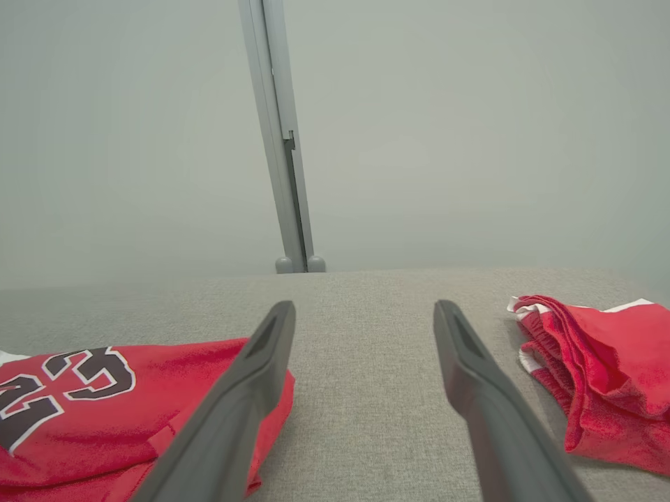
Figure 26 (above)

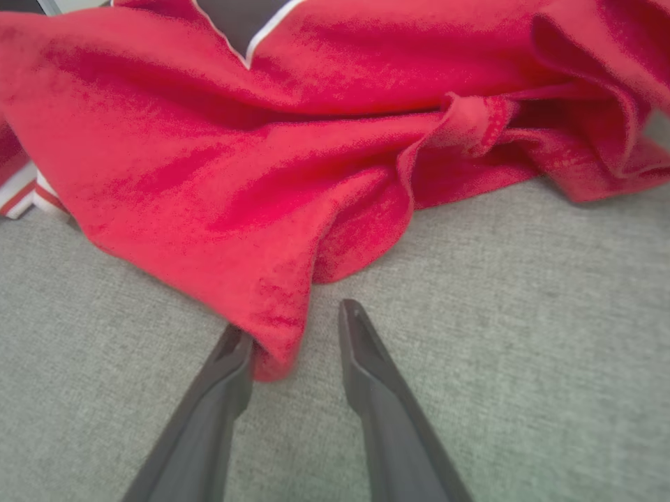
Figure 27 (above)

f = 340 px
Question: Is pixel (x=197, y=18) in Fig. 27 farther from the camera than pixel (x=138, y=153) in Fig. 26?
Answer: No.

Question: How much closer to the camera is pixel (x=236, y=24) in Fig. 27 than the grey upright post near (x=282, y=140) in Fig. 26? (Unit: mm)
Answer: 565 mm.

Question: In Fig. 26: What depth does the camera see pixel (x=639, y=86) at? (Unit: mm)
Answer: Approximately 583 mm.

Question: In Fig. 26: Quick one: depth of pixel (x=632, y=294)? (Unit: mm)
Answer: Approximately 354 mm.

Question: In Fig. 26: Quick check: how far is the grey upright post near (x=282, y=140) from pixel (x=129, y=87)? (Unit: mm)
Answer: Approximately 292 mm.

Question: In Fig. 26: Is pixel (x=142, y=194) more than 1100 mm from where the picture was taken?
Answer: No.

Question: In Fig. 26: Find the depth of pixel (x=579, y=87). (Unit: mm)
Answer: Approximately 595 mm.

